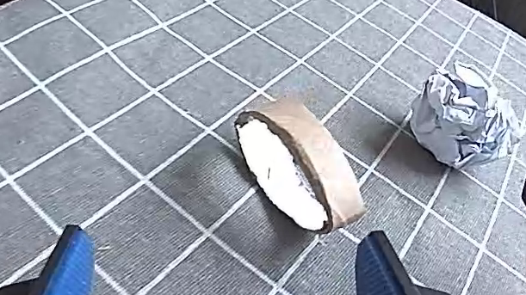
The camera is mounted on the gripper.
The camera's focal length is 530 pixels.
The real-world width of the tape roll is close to 5.5 cm.
